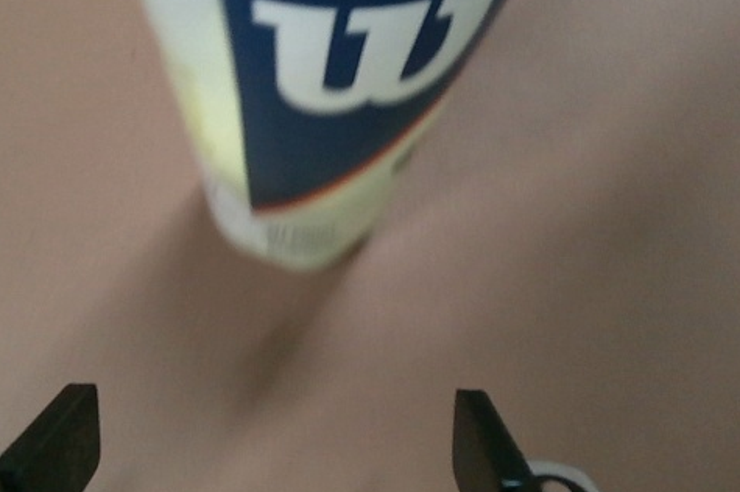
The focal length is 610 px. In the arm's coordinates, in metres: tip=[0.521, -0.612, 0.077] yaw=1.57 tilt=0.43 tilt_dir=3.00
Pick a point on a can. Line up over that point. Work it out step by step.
Can: pixel (318, 17)
Where the gripper would land: (277, 418)
Error right in the image ~ 0.006 m
Error up in the image ~ 0.064 m
Image right, in the arm's axes = (cos(yaw), sin(yaw)) = (cos(1.57), sin(1.57)) = (0.001, 1.000)
Image up, in the arm's axes = (-sin(yaw), cos(yaw)) = (-1.000, 0.001)
Move = error right * image right + error up * image up = 0.006 * (0.001, 1.000) + 0.064 * (-1.000, 0.001) = (-0.064, 0.006) m
New position = tip + move = (0.521, -0.612) + (-0.064, 0.006) = (0.457, -0.606) m
Distance to move = sqrt((-0.064)**2 + 0.006**2) = 0.064 m
Already lined up (within 0.02 m)? 0.064 >= 0.02, so no
